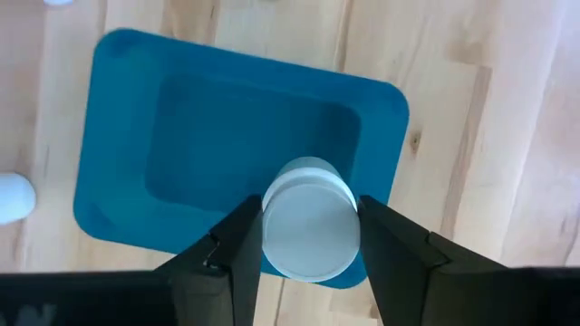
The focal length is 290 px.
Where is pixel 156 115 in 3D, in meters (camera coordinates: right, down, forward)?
(-0.105, -0.037, 0.234)

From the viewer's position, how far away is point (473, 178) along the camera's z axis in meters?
0.24

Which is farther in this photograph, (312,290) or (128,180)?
(312,290)

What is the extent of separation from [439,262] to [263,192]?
18.9cm

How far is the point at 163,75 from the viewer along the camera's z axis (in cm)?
22.8

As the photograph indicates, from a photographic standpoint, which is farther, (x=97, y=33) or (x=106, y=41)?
(x=97, y=33)

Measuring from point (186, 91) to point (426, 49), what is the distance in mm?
193

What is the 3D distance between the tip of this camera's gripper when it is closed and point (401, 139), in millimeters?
89

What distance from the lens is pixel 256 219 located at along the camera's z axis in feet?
0.28

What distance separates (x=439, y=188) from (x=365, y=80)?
0.13 m

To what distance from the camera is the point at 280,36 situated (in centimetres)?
23.0

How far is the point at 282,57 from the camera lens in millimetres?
231

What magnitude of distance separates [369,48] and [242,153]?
0.13 meters

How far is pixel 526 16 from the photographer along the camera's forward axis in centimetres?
23.1

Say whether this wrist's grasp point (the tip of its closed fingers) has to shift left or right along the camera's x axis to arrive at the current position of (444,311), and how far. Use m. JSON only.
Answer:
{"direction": "right", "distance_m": 0.019}

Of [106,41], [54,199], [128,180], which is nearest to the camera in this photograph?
[106,41]

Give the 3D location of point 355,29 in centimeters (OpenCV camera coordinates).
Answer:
(5.2, -10.4, 23.1)

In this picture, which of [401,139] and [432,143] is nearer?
[401,139]

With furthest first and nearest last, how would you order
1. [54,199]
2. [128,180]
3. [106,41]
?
[54,199]
[128,180]
[106,41]

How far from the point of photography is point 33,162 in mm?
242

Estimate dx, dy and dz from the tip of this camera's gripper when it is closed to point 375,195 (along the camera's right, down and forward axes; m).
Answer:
(0.041, 0.001, 0.067)

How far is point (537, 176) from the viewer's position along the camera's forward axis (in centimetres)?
24.2

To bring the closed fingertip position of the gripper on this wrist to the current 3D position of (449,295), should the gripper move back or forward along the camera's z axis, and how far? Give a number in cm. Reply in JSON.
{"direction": "back", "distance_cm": 5.4}

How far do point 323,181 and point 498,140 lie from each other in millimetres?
212

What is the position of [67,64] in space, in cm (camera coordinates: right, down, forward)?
(-17.8, -7.8, 23.5)

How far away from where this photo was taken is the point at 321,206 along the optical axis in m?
0.10

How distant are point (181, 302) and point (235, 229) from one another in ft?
0.13
